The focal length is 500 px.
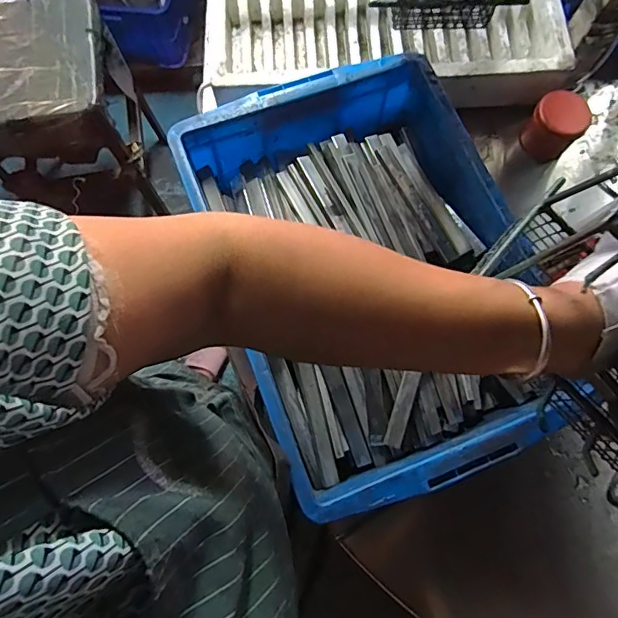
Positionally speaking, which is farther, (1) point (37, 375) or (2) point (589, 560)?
(2) point (589, 560)

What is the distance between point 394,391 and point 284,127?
0.374m

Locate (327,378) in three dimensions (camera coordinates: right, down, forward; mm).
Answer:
(23, 83, 609)

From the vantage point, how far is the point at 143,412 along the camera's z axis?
26.7cm

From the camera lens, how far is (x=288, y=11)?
760 millimetres

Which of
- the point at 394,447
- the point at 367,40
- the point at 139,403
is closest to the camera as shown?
the point at 139,403

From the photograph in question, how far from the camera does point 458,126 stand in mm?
617

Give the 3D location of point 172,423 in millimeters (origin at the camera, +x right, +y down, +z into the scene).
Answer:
(-79, 66, 294)

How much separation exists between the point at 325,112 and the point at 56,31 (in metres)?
0.606

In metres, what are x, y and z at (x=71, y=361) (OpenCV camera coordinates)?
(-0.091, 0.020, 0.194)

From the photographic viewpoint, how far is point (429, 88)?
63.6cm

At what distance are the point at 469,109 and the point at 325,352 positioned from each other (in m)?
0.677

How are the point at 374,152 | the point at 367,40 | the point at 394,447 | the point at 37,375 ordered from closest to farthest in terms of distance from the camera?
the point at 37,375, the point at 394,447, the point at 374,152, the point at 367,40

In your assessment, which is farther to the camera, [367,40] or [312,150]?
[367,40]

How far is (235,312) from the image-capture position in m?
0.271

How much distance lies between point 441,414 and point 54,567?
1.650ft

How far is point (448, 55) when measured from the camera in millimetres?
771

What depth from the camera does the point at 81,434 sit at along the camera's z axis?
223 mm

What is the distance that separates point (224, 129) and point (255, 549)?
0.500 metres

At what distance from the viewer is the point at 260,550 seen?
0.299 m

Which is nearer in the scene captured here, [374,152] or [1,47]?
[374,152]

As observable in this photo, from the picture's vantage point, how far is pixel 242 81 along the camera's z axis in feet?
2.356

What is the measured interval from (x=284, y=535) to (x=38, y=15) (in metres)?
1.030
